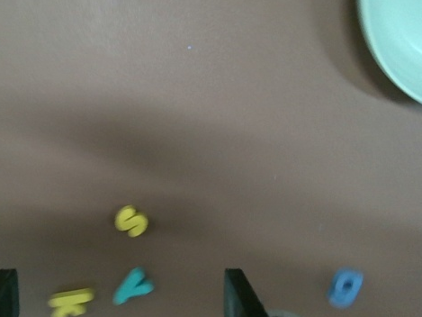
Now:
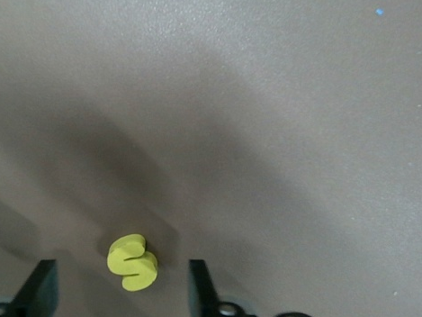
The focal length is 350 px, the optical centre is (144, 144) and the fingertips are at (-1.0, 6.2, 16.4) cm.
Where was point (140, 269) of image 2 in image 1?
[136, 222]
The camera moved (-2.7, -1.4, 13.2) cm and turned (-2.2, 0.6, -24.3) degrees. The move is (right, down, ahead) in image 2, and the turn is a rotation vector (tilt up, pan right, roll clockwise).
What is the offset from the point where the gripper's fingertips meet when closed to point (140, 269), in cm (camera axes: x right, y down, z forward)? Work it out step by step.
In image 1: (136, 222)
Lens distortion: small
With the camera's turn undone = (136, 222) rotated by (2.2, -0.6, 24.3) degrees = (104, 198)
Disparity in y = 198 - 269 = -71 px
Pixels from centre = 198 - 144 = 54 px
Depth = (focal length · move down - pixels from centre · move ahead) / disparity = (350 · (-1.4) - 54 · 13.2) / (-71) = (-490 - 712.8) / (-71) = -1202.8 / (-71) = 16.9 cm
Right of the camera = (x - centre x) · depth / focal length = (140 - 144) · 16.9 / 350 = -0.2 cm
Down from the camera = (y - centre y) · depth / focal length = (269 - 144) · 16.9 / 350 = 6.0 cm
From the fingertips = (right, down, depth) - fingertips = (-0.2, 6.0, 16.9) - (-1.0, 6.2, 16.4) = (0.8, -0.2, 0.5) cm
Between the fingers? yes
